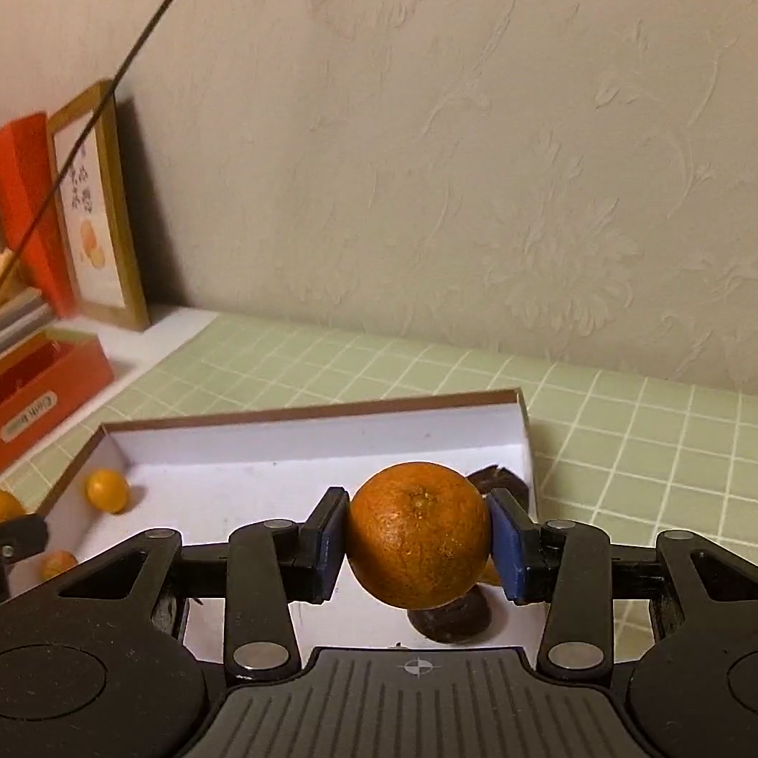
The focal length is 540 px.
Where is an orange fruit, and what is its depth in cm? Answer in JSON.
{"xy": [417, 538], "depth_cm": 11.1}
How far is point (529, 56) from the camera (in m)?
0.333
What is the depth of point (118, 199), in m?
0.598
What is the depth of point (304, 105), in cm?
45.4
